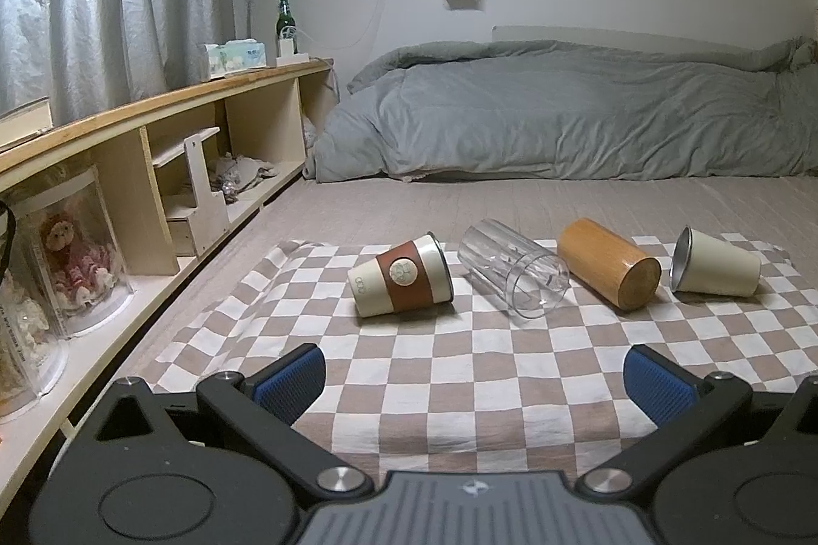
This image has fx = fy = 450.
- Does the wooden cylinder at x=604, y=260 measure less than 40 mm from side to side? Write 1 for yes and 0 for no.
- 0
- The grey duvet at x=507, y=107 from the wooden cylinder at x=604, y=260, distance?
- 807 mm.
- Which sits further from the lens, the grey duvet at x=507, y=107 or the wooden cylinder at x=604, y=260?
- The grey duvet.
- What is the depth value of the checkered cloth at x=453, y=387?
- 393 mm.
